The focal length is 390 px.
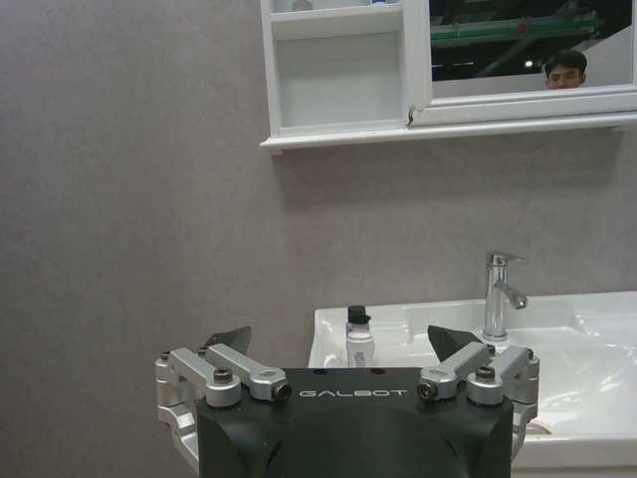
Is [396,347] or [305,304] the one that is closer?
[396,347]

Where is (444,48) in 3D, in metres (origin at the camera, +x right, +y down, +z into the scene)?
(0.248, -0.393, 0.782)

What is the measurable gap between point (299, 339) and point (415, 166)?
1.616 feet

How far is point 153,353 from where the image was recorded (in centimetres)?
95.8

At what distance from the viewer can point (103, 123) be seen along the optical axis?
35.71 inches

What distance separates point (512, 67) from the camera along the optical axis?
0.79 m

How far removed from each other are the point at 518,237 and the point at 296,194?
0.53 meters

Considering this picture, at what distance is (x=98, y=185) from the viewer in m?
0.93

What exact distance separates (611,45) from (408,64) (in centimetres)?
41.1

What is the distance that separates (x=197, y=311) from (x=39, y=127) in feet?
1.87

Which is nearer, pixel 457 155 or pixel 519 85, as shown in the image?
pixel 519 85

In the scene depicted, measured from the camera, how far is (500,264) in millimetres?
821

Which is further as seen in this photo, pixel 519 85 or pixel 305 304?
pixel 305 304

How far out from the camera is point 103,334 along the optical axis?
0.97 meters

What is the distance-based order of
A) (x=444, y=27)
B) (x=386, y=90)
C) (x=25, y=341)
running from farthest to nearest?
(x=25, y=341), (x=386, y=90), (x=444, y=27)

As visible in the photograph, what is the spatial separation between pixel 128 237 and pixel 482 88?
0.86 metres

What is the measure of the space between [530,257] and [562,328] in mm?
173

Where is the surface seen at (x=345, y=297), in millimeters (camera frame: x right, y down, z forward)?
(59, 128, 936)

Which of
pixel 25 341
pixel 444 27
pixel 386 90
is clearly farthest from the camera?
pixel 25 341

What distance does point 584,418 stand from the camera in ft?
2.41

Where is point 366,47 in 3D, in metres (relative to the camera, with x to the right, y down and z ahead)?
(0.101, -0.435, 0.862)

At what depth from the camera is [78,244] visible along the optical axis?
944 millimetres

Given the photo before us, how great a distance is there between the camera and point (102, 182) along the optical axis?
3.032 ft
